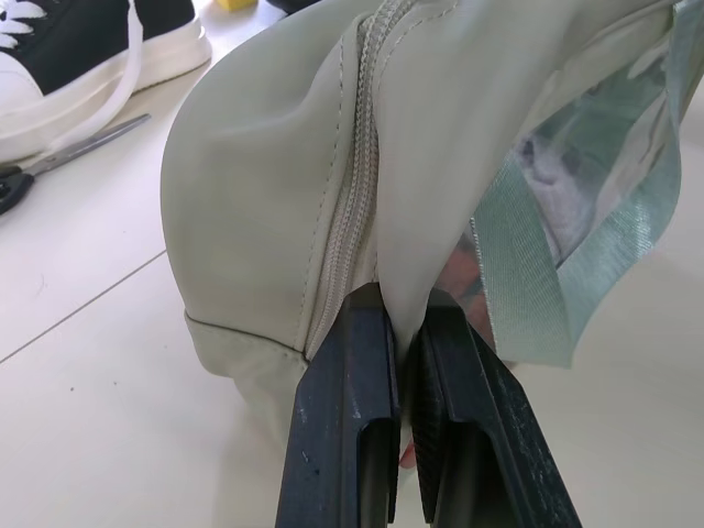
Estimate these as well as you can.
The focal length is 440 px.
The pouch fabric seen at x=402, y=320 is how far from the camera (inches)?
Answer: around 3.1 in
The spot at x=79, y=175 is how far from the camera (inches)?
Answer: around 12.9 in
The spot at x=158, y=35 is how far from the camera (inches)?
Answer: around 15.2 in
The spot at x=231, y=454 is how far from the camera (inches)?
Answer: around 7.2 in
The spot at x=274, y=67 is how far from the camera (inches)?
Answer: around 4.0 in
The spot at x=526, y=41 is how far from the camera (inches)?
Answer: around 2.8 in
